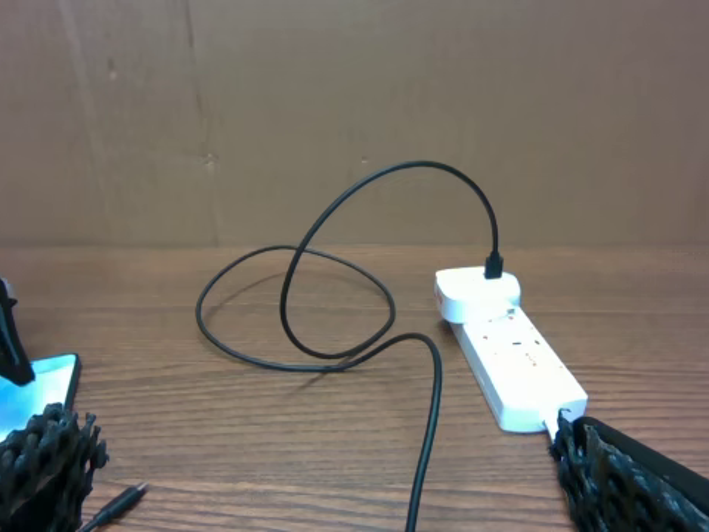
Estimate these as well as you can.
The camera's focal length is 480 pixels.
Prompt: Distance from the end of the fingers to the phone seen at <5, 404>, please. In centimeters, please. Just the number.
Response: 36.7

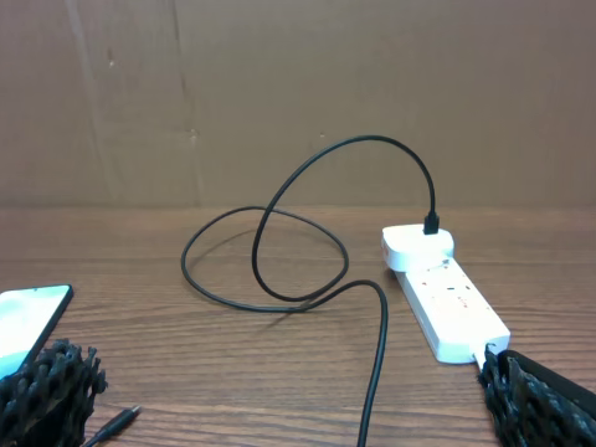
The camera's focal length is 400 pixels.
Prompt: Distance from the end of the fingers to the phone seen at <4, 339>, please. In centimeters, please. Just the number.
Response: 37.9

